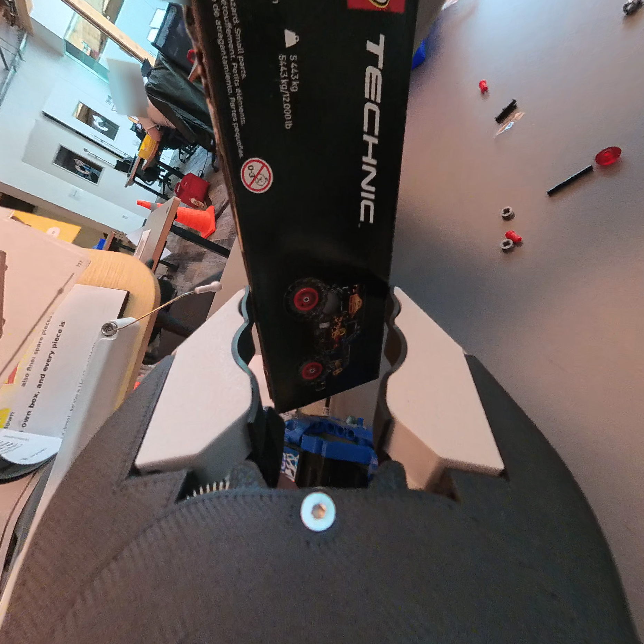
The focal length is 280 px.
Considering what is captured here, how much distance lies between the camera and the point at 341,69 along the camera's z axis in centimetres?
9.0

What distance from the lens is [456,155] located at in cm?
24.9

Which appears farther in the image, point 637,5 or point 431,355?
point 637,5

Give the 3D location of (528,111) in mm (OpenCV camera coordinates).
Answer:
(160, -163, 214)

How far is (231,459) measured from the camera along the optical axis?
69 millimetres

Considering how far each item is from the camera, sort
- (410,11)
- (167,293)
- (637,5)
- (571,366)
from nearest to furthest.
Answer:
(410,11), (571,366), (637,5), (167,293)

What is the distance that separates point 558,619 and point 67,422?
283mm

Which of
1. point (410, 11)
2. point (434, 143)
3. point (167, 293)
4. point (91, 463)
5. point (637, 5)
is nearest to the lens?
point (91, 463)

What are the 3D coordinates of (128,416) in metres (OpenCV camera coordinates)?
(-0.049, 0.024, 0.071)

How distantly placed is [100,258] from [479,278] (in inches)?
12.85

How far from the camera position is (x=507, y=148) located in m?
0.217

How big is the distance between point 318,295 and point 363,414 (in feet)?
0.496

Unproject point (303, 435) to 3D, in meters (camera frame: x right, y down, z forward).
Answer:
(-0.011, 0.068, 0.169)

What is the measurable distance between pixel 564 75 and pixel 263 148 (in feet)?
0.839

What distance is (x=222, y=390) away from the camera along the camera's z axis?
0.254 feet

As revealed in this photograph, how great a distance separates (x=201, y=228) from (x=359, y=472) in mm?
3400

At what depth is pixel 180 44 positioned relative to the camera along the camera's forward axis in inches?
91.61

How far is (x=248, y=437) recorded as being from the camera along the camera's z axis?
2.81 inches

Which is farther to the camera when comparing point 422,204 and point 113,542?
point 422,204

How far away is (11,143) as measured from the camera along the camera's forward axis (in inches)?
184.11

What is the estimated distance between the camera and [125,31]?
181.11 inches

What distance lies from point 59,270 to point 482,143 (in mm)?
318

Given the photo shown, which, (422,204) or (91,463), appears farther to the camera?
(422,204)
